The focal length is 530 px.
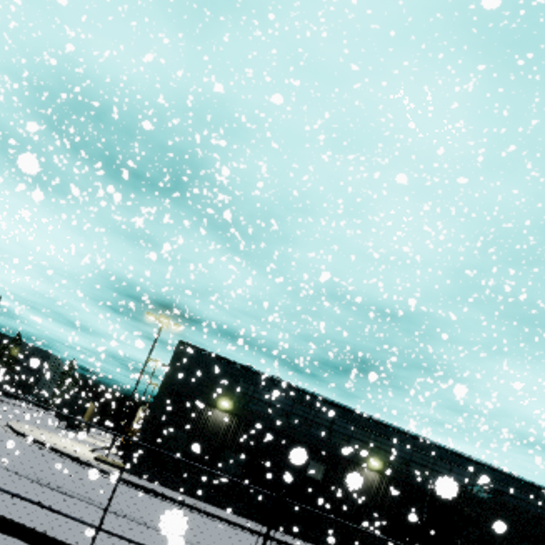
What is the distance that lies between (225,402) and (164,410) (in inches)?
138

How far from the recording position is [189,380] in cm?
2954

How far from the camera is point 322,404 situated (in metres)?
30.8

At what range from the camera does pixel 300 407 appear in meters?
30.6

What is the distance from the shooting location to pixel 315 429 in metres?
30.4

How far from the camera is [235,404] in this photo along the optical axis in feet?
97.4

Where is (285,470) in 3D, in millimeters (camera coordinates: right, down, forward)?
(707, 11487, 29144)

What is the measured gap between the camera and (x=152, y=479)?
27.4 meters

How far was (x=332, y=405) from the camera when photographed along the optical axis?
30927 millimetres

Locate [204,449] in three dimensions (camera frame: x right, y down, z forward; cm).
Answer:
(-388, 1008, 2851)

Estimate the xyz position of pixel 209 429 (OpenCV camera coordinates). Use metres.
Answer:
(-3.63, 9.04, 28.93)

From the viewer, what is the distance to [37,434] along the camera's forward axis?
3045 centimetres

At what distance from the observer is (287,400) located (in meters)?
30.6
